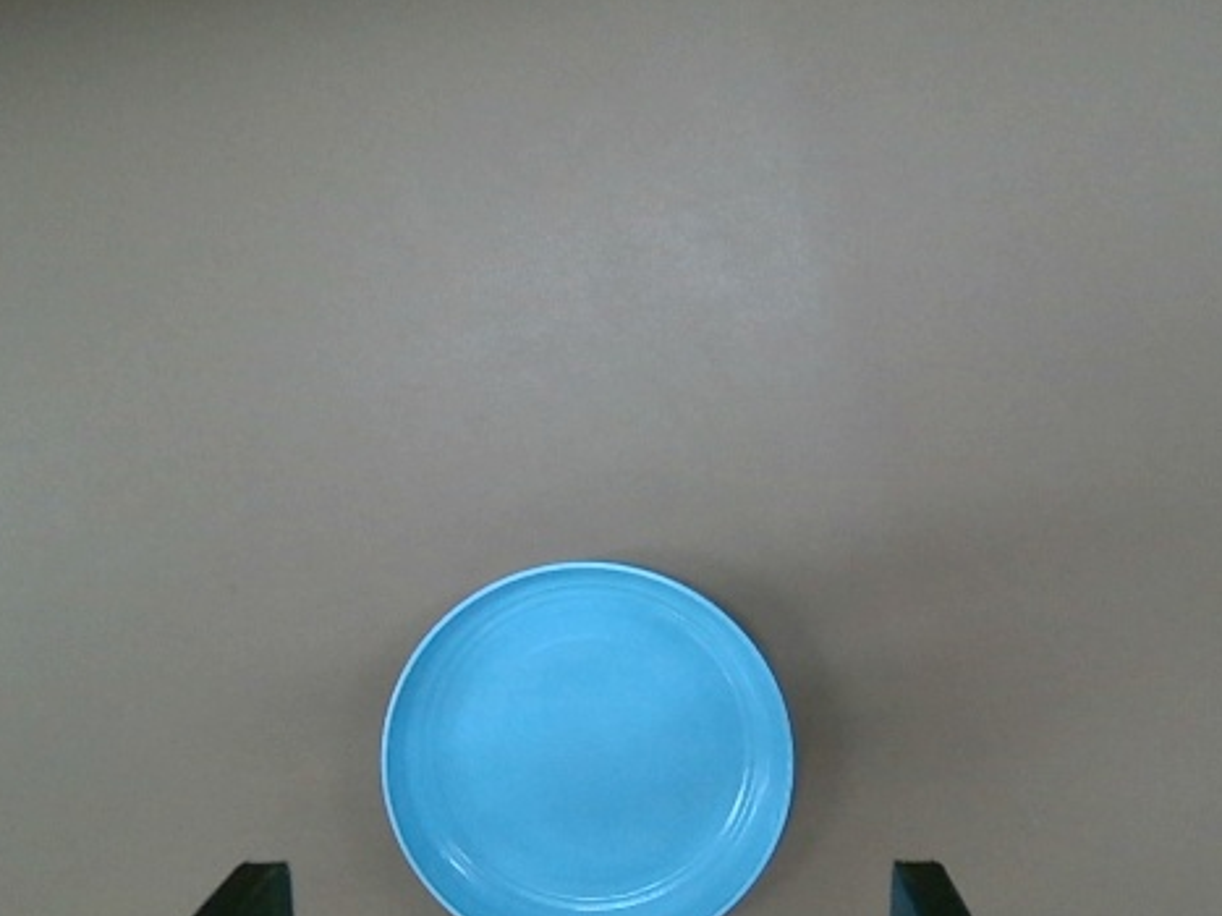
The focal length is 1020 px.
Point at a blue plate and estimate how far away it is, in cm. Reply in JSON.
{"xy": [590, 728], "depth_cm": 50.5}
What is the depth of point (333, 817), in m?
0.514
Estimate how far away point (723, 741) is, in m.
0.504
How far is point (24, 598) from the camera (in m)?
0.505
